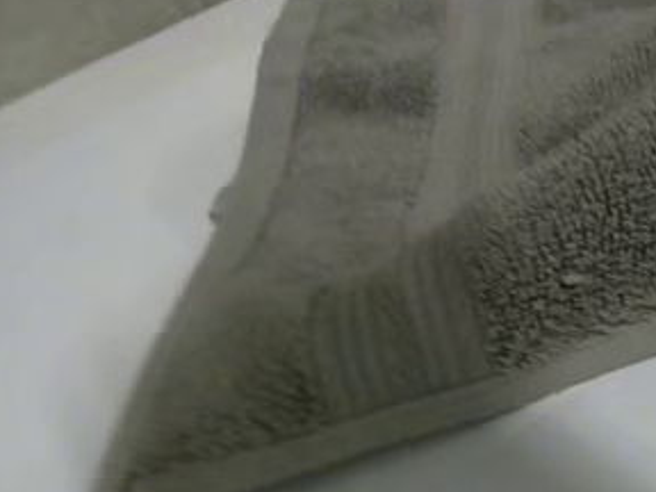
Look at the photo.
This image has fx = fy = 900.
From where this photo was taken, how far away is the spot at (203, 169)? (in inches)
about 15.0 inches
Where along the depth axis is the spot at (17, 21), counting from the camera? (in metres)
about 0.630 metres
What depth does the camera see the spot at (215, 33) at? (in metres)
about 0.593 metres
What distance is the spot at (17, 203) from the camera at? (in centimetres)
about 42.7 centimetres
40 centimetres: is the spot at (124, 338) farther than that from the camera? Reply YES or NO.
NO
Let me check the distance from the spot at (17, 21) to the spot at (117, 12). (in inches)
about 2.7 inches
